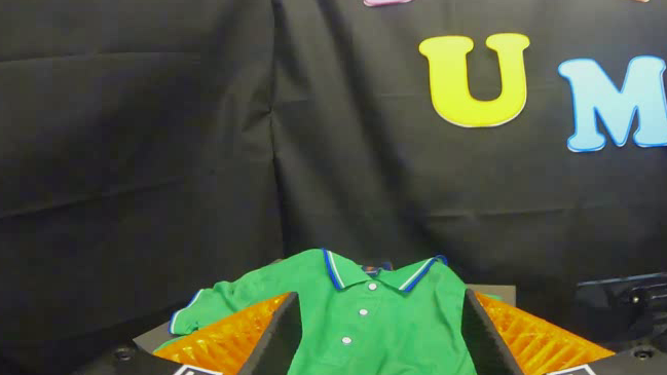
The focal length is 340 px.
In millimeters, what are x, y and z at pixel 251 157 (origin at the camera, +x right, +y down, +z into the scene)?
(-237, -94, 942)

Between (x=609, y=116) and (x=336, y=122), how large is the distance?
2.625ft

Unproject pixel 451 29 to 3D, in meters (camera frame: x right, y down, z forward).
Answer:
(0.338, -0.543, 0.854)

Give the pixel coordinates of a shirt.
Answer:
[381, 358]

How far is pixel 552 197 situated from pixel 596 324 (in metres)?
0.550

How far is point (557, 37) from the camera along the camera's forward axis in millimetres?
726

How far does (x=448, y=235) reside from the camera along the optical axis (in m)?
0.905

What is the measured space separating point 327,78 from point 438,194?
0.503 meters

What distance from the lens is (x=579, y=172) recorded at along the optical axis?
73.9 centimetres

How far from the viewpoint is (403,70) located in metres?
0.899

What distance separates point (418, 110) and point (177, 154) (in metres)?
0.663

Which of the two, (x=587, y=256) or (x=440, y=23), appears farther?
(x=440, y=23)

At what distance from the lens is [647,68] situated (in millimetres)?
591

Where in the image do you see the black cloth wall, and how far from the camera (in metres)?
(115, 130), 0.637 metres

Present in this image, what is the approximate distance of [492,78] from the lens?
830 mm

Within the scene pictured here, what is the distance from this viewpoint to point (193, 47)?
0.764m

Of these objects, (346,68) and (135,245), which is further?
(346,68)

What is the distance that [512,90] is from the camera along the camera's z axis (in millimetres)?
810
